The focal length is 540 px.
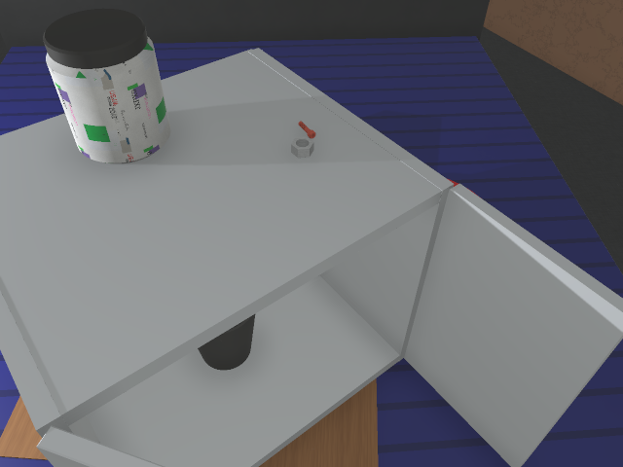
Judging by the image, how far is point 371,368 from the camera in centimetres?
67.6

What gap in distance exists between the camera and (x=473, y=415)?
624 millimetres

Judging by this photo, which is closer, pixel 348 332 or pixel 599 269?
pixel 348 332

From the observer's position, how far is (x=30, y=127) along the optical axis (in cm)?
54.1

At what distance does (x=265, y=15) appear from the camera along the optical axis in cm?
125.5

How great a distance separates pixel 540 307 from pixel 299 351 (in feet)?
1.065

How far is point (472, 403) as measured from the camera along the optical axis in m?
0.614

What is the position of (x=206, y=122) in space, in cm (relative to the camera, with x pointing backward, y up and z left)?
(-55.3, 11.4, 10.7)

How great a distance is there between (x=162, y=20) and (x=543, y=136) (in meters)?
1.880

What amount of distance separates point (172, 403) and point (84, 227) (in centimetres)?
28.4

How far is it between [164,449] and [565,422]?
47.1 cm

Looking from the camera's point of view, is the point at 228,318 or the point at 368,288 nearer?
the point at 228,318

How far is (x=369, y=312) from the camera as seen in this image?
0.705 metres

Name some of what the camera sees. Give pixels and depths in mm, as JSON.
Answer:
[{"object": "nut", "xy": [302, 147], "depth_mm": 510}, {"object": "jar", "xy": [108, 84], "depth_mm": 440}]

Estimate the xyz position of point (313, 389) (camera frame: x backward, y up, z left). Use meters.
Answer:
(-0.655, -0.190, -0.003)

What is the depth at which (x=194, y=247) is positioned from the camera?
17.07 inches

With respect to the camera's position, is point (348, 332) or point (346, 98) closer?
point (348, 332)

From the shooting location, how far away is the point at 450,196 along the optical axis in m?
0.492
